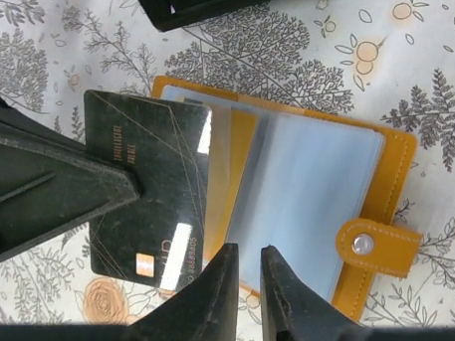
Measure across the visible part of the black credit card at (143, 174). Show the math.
True size ~ 8.2 cm
Opposite edges: (139, 283), (147, 97)
Size in pixels = sqrt((147 - 139)**2 + (283 - 97)**2) = 186 px
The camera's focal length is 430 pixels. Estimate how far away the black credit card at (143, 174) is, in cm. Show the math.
Depth = focal length * true size / size in pixels = 430 * 8.2 / 186 = 19.0 cm
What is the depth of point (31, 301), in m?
0.325
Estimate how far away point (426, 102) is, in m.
0.203
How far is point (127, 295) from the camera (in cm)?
28.4
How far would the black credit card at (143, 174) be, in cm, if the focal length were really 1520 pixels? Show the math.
Depth = focal length * true size / size in pixels = 1520 * 8.2 / 186 = 67.0 cm
